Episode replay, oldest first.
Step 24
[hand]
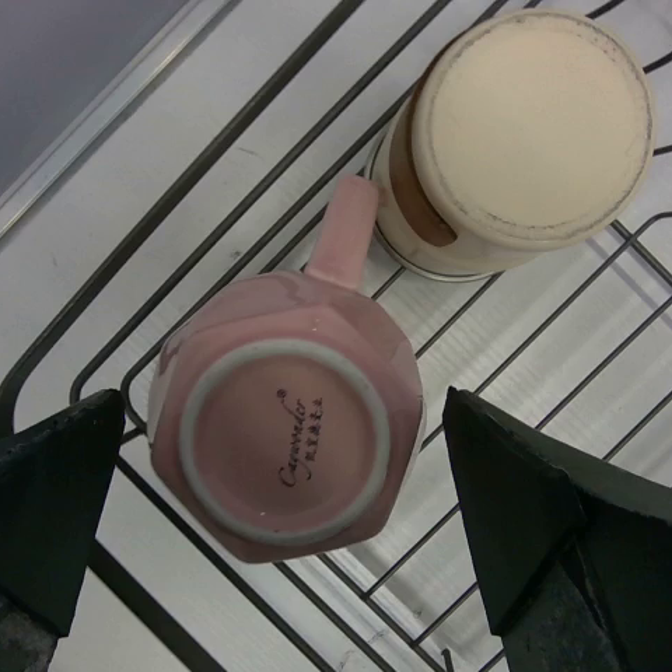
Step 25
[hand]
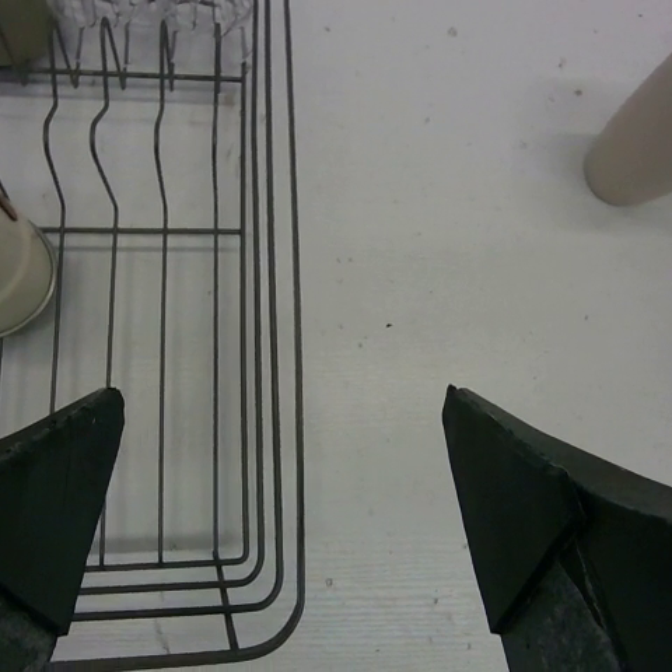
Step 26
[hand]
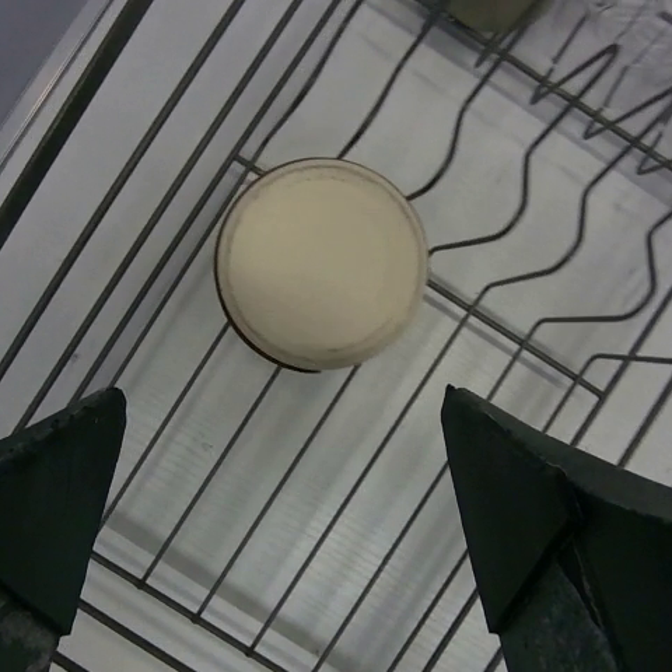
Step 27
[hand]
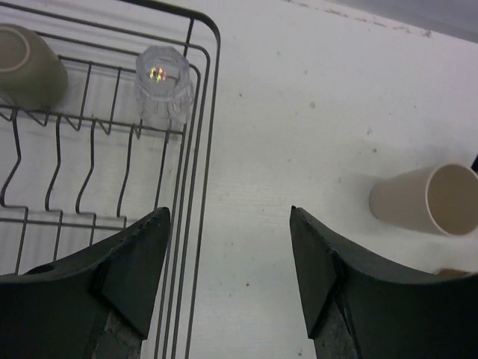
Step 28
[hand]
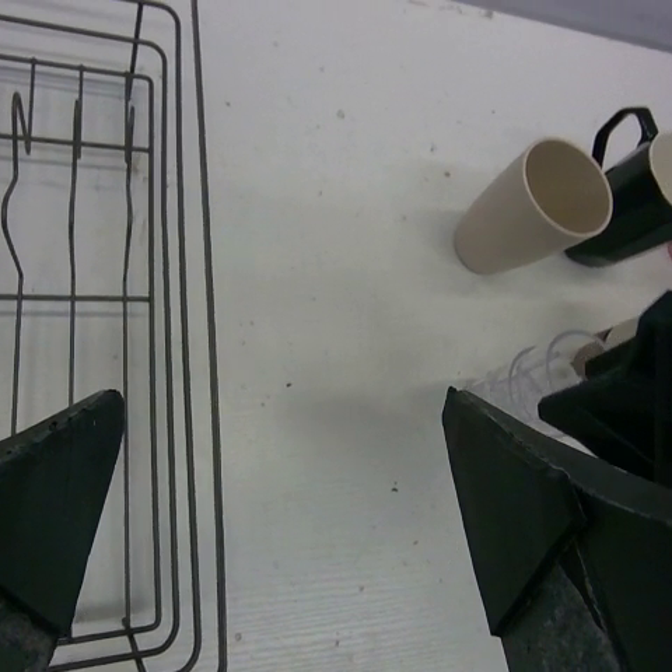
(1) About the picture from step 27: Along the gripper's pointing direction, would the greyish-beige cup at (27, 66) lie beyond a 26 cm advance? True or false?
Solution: false
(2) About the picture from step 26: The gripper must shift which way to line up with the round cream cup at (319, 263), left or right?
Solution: right
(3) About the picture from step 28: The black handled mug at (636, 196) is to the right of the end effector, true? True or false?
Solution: true
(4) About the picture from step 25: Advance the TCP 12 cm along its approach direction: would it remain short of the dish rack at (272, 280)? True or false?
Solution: true
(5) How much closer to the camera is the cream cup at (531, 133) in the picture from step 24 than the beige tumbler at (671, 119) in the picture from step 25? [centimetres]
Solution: 16.5 cm
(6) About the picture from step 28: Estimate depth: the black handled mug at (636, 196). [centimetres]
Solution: 42.0 cm
